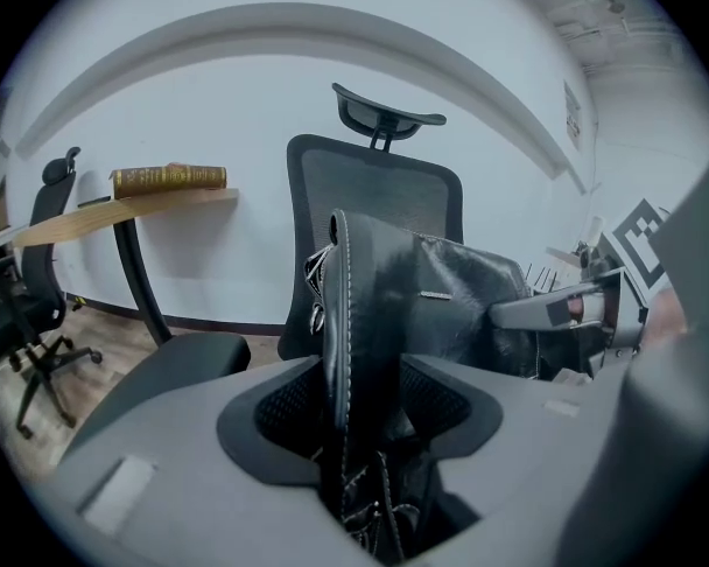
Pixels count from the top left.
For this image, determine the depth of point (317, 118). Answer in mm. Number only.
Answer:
478
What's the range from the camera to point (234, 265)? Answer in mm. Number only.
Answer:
663
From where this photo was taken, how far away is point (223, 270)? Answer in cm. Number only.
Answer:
66.1
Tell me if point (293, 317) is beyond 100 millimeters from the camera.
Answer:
Yes
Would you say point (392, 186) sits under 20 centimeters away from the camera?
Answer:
No
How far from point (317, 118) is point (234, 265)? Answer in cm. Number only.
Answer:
66.5
